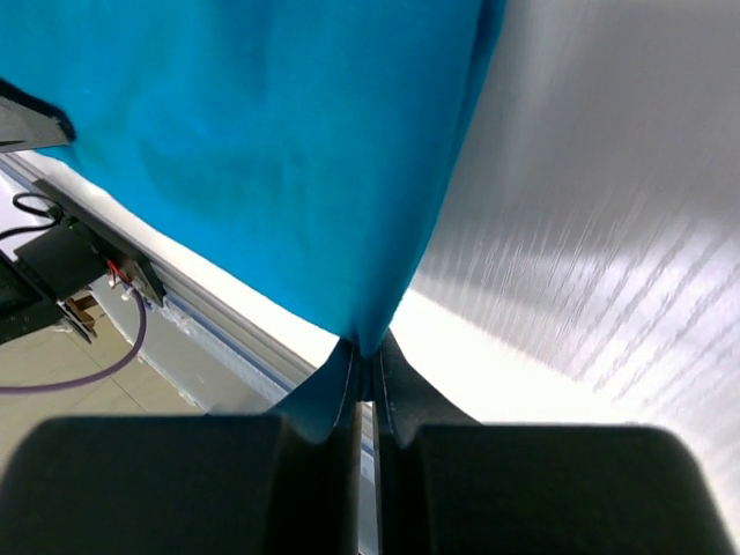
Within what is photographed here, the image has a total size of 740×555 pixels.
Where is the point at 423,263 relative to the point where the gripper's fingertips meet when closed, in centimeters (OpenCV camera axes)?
(1.9, -2.5, 0.4)

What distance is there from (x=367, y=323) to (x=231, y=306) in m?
0.226

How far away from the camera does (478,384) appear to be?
181mm

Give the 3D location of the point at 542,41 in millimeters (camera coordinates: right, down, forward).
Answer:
(33, -47, 86)

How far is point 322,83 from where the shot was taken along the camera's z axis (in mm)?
112

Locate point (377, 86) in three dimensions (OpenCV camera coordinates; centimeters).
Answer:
(0.1, -4.6, 10.4)

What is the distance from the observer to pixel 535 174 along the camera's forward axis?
0.346ft

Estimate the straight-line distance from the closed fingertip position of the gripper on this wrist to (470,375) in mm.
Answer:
55

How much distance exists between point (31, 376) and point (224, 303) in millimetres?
3243

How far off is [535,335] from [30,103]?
0.646 ft

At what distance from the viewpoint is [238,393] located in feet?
1.639

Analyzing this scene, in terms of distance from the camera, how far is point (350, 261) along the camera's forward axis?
0.136 m

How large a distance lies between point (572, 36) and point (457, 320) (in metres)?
0.099

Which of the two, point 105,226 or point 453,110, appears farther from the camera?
point 105,226

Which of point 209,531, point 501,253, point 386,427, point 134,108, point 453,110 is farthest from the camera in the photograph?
point 134,108

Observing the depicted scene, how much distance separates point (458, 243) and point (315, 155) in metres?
0.050

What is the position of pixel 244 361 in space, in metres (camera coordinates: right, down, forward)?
(-0.107, 0.066, 0.382)

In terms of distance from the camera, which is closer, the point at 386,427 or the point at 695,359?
the point at 386,427

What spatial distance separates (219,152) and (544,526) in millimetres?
149

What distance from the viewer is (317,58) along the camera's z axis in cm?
10.8

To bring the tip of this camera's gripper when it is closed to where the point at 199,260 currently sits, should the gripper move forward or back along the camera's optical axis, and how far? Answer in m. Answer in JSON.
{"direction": "forward", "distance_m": 0.160}

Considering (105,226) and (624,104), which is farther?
(105,226)

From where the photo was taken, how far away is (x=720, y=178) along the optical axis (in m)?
0.082

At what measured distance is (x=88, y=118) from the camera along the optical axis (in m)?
0.167

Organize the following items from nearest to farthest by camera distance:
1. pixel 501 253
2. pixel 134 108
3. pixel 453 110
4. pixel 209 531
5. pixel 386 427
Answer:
1. pixel 209 531
2. pixel 386 427
3. pixel 453 110
4. pixel 501 253
5. pixel 134 108

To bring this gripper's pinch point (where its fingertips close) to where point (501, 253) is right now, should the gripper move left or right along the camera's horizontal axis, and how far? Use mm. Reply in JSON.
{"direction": "right", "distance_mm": 38}

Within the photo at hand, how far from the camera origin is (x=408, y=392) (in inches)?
3.52
